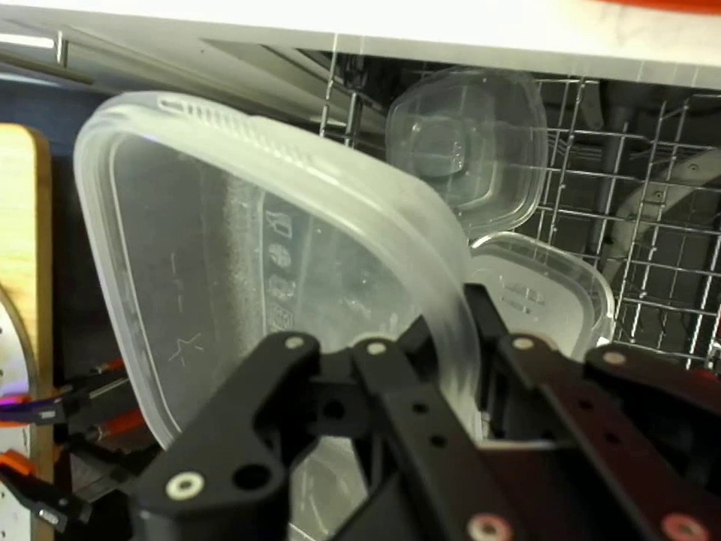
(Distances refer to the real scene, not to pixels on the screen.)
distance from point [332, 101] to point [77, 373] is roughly 0.410 meters
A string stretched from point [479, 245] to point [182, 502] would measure 0.478 meters.
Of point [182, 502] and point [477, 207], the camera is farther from point [477, 207].
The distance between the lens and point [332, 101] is 0.498 meters.
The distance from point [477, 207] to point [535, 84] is 0.129 meters.
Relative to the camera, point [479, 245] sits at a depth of 0.534 meters.
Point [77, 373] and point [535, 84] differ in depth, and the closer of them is point [535, 84].
